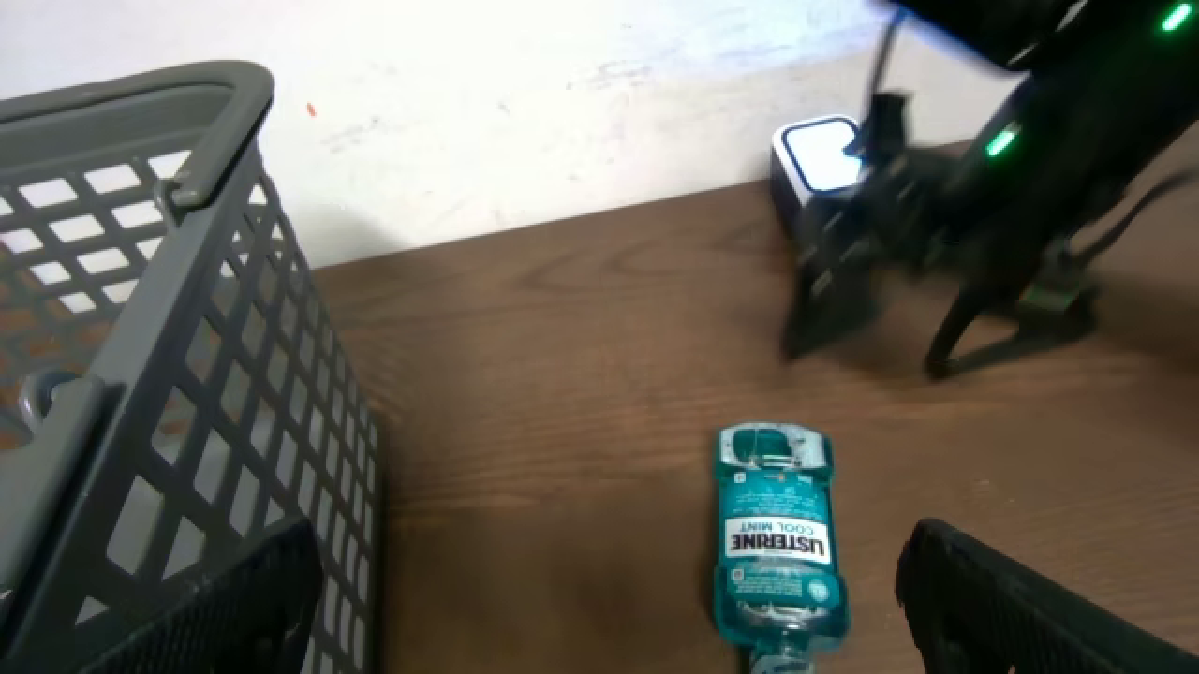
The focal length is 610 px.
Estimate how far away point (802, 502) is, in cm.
36.0
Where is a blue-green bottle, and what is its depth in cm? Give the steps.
Location: (780, 583)
Edge pixels: (720, 548), (834, 548)
Size in the image = 834 - 720 = 114 px
True size: about 6.4 cm
Distance = focal length * true size / size in the image = 610 * 6.4 / 114 = 34.2 cm
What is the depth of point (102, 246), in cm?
36.5
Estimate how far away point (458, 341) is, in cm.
55.6
